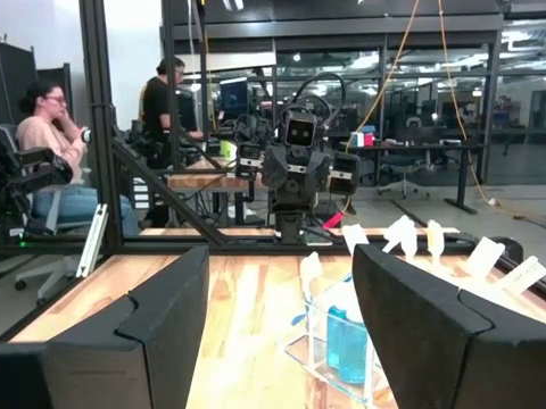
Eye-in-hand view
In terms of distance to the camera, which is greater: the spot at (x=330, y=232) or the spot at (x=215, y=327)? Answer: The spot at (x=330, y=232) is the more distant one.
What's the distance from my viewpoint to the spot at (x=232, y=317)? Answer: It's roughly 51.0 cm from the lens.
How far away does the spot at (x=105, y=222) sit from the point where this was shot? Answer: 71.9 cm.
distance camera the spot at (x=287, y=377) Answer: 39.0 cm from the camera.
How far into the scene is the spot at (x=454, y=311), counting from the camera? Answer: Maybe 7.0 cm.
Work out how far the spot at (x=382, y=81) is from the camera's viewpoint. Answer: 399.3 cm.
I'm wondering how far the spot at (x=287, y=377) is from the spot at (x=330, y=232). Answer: 43.9 cm or so.
